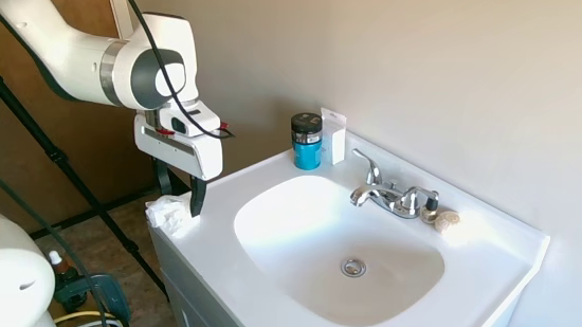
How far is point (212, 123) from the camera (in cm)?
67.9
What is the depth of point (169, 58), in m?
0.584
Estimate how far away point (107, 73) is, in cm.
55.0
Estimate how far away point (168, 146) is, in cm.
71.9
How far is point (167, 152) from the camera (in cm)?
72.7
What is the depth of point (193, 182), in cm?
72.5
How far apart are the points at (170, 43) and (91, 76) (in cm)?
11.9
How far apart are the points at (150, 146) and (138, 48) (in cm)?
23.9
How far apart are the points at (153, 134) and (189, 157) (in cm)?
10.1
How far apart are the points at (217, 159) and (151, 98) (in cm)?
15.5
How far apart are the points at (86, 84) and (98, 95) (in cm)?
2.1
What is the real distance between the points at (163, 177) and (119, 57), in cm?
28.8
